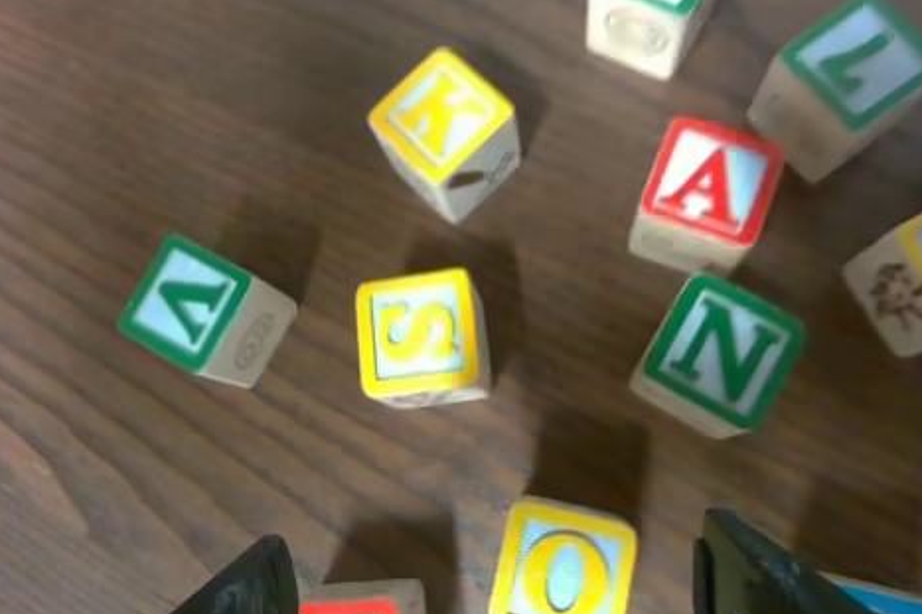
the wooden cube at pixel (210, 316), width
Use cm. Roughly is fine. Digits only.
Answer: 4
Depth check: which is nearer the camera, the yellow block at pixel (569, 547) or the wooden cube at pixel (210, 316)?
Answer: yellow block
